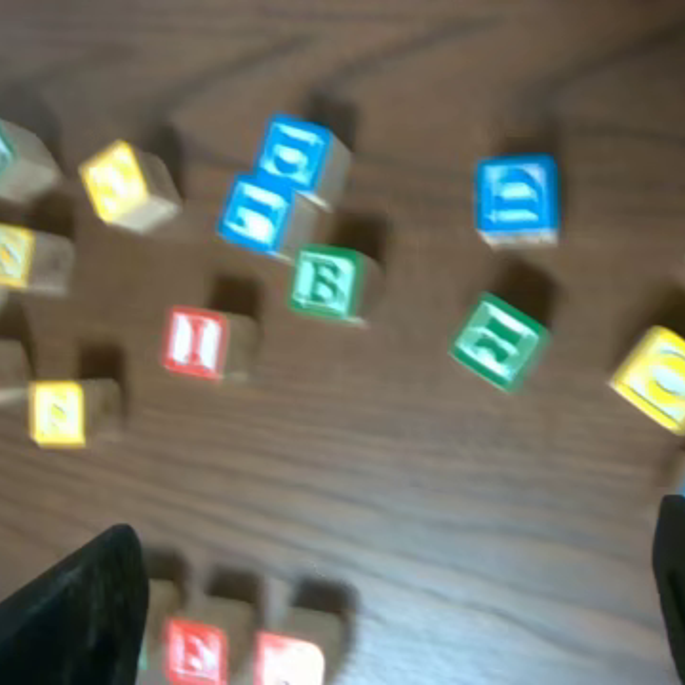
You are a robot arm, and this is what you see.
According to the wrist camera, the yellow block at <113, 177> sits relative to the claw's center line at 2 centimeters up.
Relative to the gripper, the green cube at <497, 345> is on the right.
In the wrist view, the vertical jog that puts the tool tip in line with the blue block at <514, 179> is 3 centimeters up.
